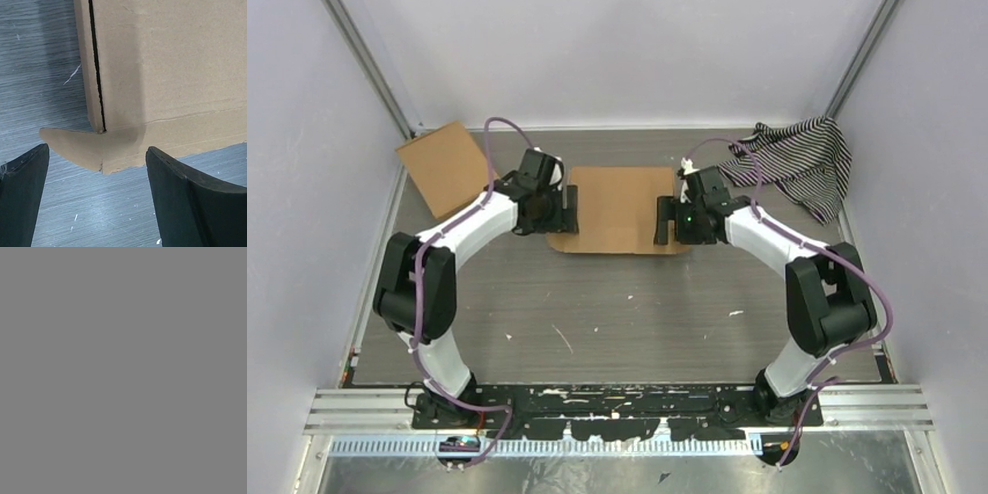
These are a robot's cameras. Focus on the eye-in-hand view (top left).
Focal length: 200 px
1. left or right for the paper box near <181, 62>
right
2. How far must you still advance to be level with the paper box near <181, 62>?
1.8 inches
